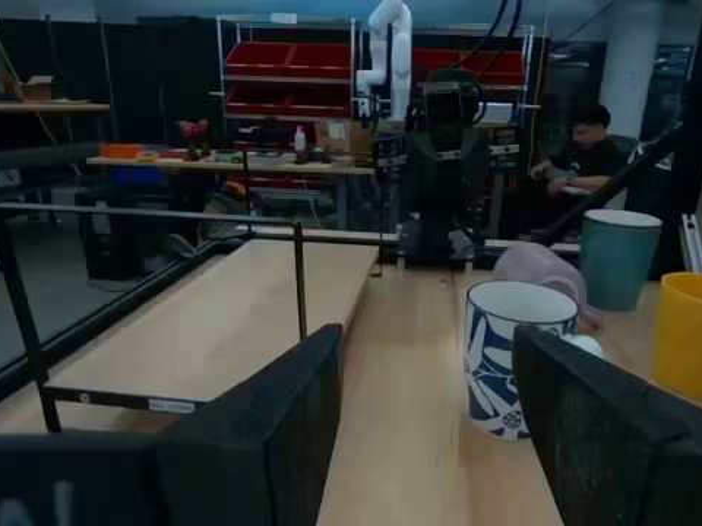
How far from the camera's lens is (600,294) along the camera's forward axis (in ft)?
1.96

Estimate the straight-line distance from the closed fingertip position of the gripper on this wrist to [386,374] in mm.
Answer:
358

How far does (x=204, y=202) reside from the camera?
3495 mm

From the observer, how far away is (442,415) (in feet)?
1.28

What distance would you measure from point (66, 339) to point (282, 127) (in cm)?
319.9

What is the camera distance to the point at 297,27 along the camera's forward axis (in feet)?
13.19

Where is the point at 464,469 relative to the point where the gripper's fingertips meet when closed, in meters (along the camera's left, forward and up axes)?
(-0.062, 0.225, -0.129)

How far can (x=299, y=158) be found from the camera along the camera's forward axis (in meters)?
3.38

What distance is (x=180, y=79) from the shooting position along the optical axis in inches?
169.60

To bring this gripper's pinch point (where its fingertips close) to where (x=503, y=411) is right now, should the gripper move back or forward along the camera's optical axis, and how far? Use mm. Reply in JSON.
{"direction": "forward", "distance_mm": 243}

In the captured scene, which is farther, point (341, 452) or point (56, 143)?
point (56, 143)

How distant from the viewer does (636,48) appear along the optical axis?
149.65 inches

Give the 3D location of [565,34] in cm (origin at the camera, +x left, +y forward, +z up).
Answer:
(-181.5, 385.4, 194.1)

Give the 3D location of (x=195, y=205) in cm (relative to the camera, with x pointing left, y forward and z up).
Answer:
(109.4, 347.1, 40.9)

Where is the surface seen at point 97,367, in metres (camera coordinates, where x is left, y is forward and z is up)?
(0.197, 0.385, -0.082)

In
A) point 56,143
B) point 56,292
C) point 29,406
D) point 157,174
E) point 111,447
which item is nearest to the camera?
point 111,447

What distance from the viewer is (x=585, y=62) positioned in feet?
12.70

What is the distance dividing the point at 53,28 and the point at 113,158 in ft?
5.82

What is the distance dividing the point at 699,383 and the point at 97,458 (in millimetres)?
506

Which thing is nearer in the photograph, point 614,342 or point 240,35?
point 614,342

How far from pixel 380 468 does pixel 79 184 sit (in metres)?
4.05

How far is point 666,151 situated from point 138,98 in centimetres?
459.0

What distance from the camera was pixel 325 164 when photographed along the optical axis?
3153 millimetres

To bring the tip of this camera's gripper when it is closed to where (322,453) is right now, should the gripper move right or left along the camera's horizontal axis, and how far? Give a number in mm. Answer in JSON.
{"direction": "left", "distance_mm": 25}

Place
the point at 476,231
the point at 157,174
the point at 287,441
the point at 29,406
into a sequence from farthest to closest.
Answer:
the point at 157,174 → the point at 476,231 → the point at 29,406 → the point at 287,441

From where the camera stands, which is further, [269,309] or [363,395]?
[269,309]

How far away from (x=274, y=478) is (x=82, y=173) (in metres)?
4.23
